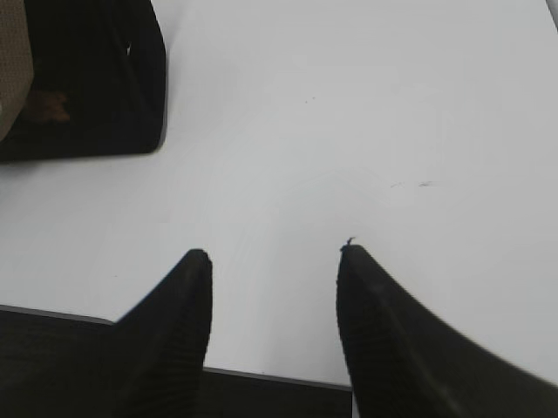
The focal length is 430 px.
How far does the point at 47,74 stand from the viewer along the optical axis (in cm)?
33.5

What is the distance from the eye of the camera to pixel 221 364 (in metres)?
0.317

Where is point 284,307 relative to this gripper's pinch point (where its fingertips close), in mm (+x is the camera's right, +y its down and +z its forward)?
(4, 65, 218)

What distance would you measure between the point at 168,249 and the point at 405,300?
0.987 ft

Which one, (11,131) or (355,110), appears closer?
(11,131)

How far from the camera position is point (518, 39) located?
51.0cm

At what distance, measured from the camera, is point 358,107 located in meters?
0.451

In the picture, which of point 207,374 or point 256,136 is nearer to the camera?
point 207,374

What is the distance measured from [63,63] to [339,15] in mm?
333

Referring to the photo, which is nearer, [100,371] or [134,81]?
[100,371]

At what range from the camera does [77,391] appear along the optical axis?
59 millimetres

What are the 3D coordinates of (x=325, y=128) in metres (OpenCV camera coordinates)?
(0.046, -0.066, 0.436)

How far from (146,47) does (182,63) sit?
8.3 cm

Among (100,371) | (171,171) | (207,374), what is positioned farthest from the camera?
(171,171)

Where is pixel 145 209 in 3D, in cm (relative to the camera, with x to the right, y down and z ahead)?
(-12.2, 1.4, 38.4)

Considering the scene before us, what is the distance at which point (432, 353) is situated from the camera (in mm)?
72

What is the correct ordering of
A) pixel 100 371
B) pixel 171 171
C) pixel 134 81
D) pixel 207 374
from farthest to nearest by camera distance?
pixel 171 171
pixel 134 81
pixel 207 374
pixel 100 371

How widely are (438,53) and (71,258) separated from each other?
0.438 m

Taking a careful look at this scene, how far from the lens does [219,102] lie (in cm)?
45.2

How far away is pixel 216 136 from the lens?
16.88 inches

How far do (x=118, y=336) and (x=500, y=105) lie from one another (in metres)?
0.474

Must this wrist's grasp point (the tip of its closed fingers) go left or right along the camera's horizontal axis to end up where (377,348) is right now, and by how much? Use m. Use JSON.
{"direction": "right", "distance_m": 0.021}

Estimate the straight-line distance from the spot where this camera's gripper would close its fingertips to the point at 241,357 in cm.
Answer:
22.3

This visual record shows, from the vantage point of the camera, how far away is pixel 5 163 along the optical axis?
1.335 ft

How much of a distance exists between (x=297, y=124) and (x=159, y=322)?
0.373 metres

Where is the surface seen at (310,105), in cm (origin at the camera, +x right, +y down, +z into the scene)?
(3.2, -9.3, 45.2)

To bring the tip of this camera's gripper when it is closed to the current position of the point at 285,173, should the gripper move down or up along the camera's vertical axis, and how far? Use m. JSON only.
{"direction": "up", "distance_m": 0.044}
